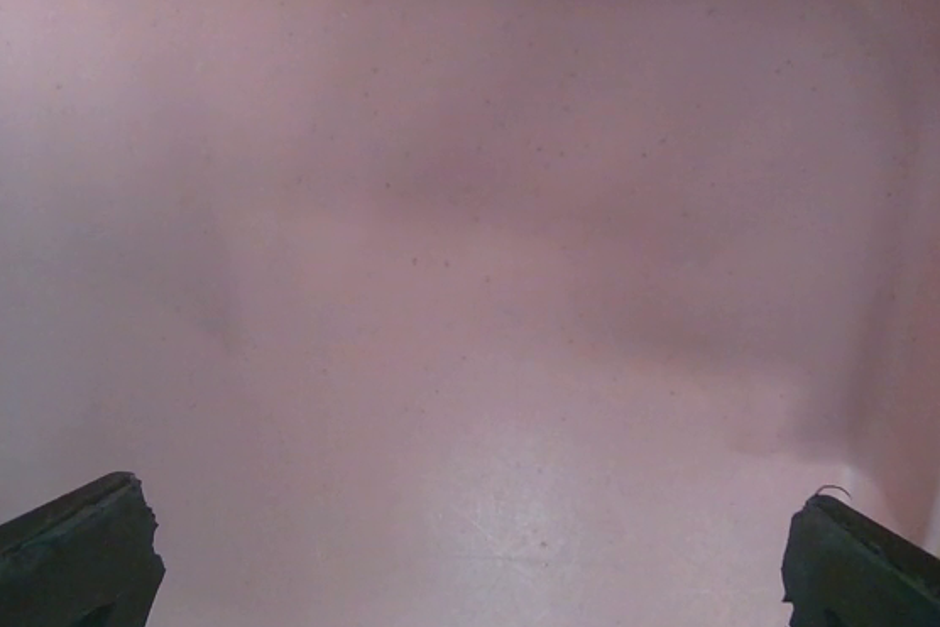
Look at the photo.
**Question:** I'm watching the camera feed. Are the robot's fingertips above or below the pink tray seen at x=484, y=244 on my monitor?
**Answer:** below

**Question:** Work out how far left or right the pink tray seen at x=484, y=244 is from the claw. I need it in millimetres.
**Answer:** right: 1

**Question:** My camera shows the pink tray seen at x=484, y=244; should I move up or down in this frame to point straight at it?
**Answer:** up

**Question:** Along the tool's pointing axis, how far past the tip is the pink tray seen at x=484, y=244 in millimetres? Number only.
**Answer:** 30

